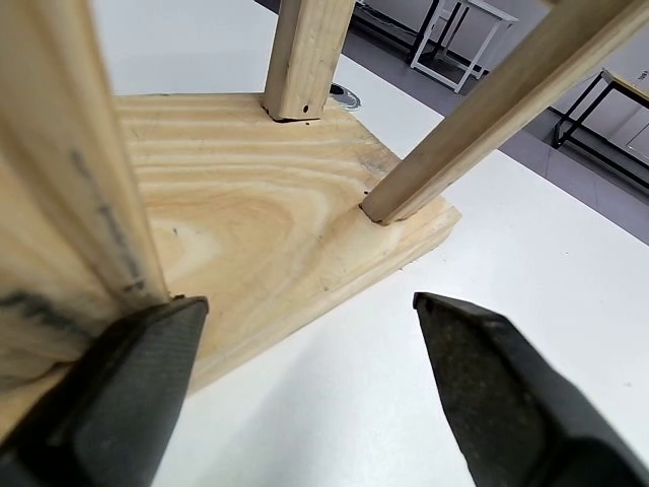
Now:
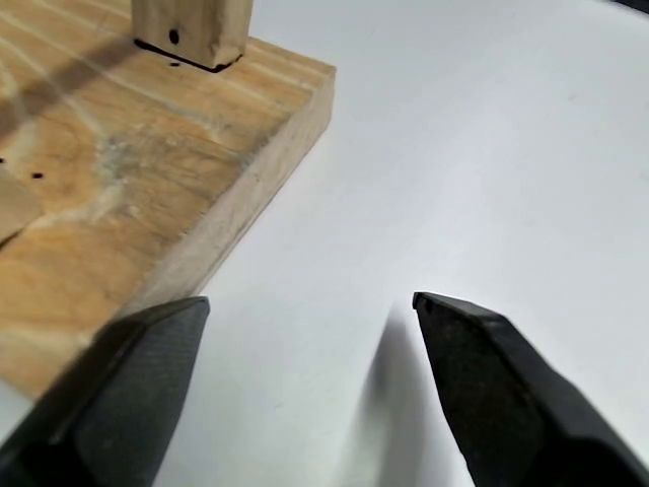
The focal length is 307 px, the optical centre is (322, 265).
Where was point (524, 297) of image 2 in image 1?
out of view
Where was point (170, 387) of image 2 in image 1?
on the gripper
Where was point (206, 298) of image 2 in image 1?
on the gripper
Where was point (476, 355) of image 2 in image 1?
on the gripper
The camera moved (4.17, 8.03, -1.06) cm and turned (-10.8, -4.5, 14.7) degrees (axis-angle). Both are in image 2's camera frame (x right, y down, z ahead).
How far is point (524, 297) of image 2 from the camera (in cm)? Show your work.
Match in image 1: out of view, so can't triangulate
Estimated depth ≈ 12.1 cm
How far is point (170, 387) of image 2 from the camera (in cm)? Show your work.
Match in image 1: it moves with the camera, so can't triangulate
Estimated depth ≈ 7.5 cm
